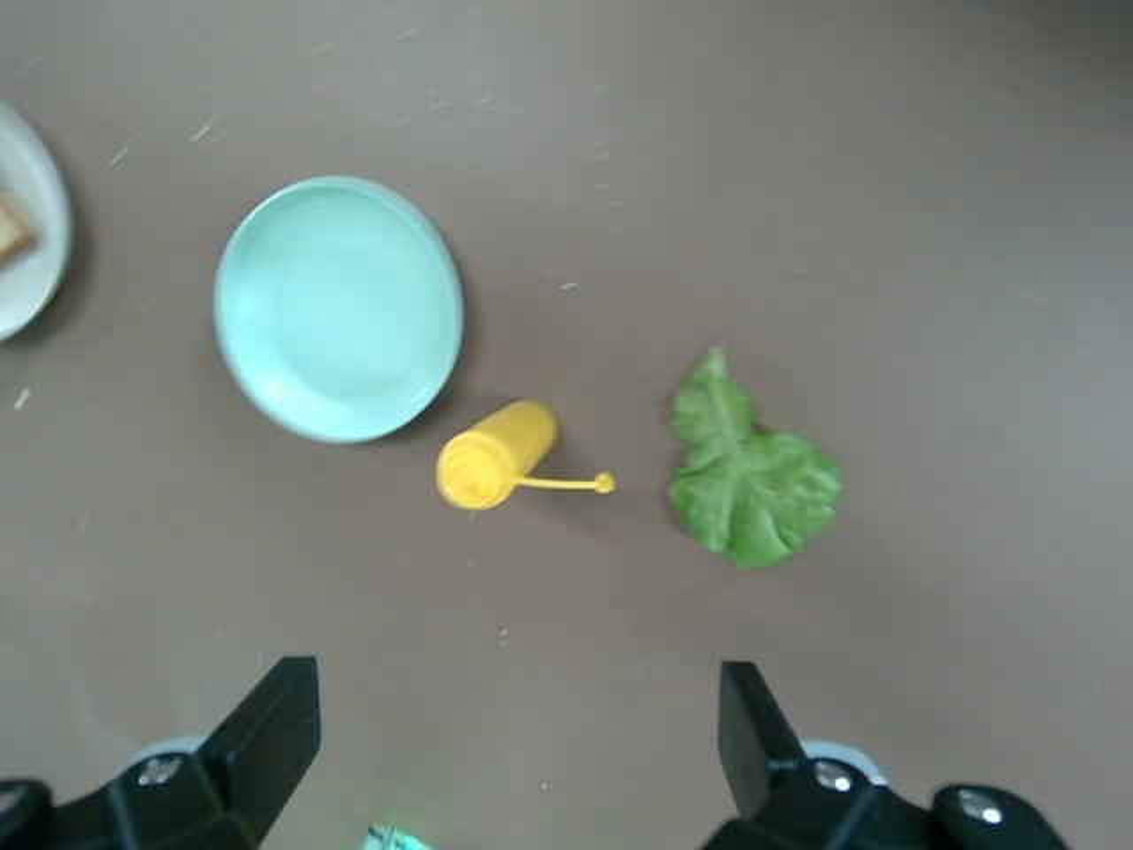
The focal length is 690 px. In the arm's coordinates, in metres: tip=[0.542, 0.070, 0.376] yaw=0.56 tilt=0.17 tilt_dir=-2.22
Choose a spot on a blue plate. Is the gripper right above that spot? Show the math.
Blue plate: pixel (340, 309)
Going straight down, the gripper lands at: (631, 419)
Offset right in the image ≈ -0.230 m
Offset up in the image ≈ 0.089 m
Image right, in the arm's axes = (cos(yaw), sin(yaw)) = (cos(0.56), sin(0.56)) = (0.847, 0.531)
Image up, in the arm's axes = (-sin(yaw), cos(yaw)) = (-0.531, 0.847)
Move = offset right × image right + offset up × image up = -0.230 × (0.847, 0.531) + 0.089 × (-0.531, 0.847) = (-0.242, -0.047) m
Target = tip + move = (0.542, 0.070) + (-0.242, -0.047) = (0.300, 0.023) m
Length of the move = √((-0.242)² + (-0.047)²) = 0.247 m
Lined up (within 0.02 m)? 0.247 ≥ 0.02, so no
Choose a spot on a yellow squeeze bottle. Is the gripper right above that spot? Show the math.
Yellow squeeze bottle: pixel (485, 461)
Going straight down, the gripper lands at: (631, 419)
Offset right in the image ≈ -0.074 m
Offset up in the image ≈ 0.000 m
Image right, in the arm's axes = (cos(yaw), sin(yaw)) = (cos(0.56), sin(0.56)) = (0.847, 0.531)
Image up, in the arm's axes = (-sin(yaw), cos(yaw)) = (-0.531, 0.847)
Move = offset right × image right + offset up × image up = -0.074 × (0.847, 0.531) + 0.000 × (-0.531, 0.847) = (-0.063, -0.039) m
Target = tip + move = (0.542, 0.070) + (-0.063, -0.039) = (0.479, 0.031) m
Length of the move = √((-0.063)² + (-0.039)²) = 0.074 m
Lined up (within 0.02 m)? 0.074 ≥ 0.02, so no
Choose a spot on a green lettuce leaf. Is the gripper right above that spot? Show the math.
Green lettuce leaf: pixel (753, 491)
Going straight down, the gripper lands at: (631, 419)
Offset right in the image ≈ 0.093 m
Offset up in the image ≈ -0.053 m
Image right, in the arm's axes = (cos(yaw), sin(yaw)) = (cos(0.56), sin(0.56)) = (0.847, 0.531)
Image up, in the arm's axes = (-sin(yaw), cos(yaw)) = (-0.531, 0.847)
Move = offset right × image right + offset up × image up = 0.093 × (0.847, 0.531) + (-0.053) × (-0.531, 0.847) = (0.107, 0.004) m
Target = tip + move = (0.542, 0.070) + (0.107, 0.004) = (0.649, 0.074) m
Length of the move = √(0.107² + 0.004²) = 0.107 m
Lined up (within 0.02 m)? 0.107 ≥ 0.02, so no
